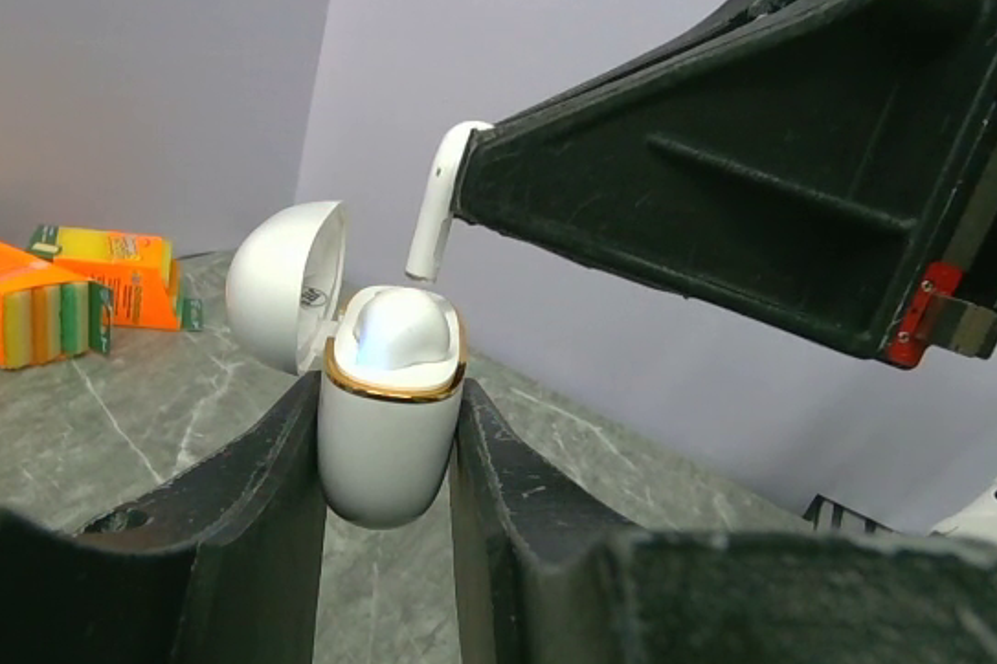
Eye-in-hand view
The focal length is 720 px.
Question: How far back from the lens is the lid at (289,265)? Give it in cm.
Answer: about 12.7 cm

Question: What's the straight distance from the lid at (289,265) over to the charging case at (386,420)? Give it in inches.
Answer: about 1.5 in

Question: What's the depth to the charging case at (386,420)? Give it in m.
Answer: about 0.105 m

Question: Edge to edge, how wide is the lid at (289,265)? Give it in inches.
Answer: about 0.8 in

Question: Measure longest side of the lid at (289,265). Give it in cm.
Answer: about 3.0 cm

